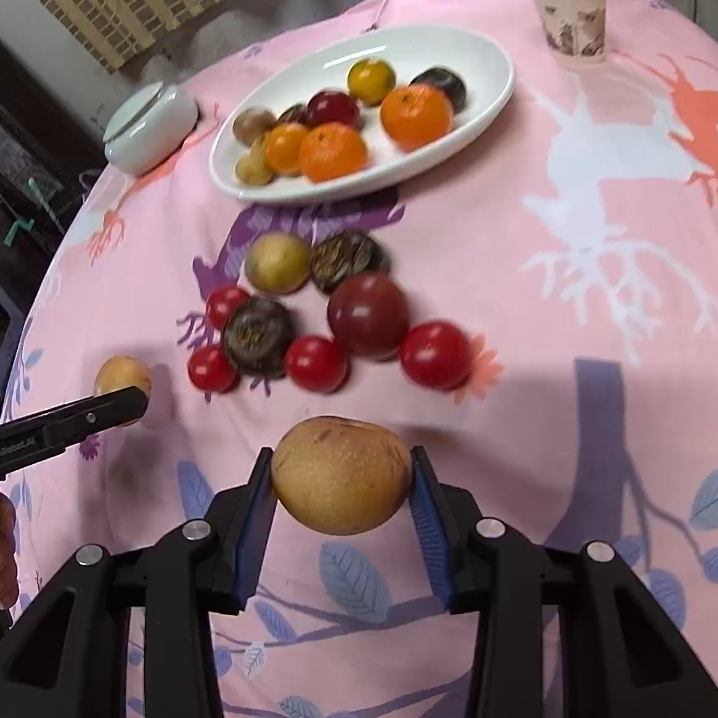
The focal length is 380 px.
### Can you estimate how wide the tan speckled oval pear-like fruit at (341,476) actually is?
Roughly 39 mm

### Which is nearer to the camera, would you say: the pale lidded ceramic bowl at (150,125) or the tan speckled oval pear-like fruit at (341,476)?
The tan speckled oval pear-like fruit

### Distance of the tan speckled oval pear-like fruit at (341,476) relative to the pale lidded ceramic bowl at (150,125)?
Roughly 469 mm

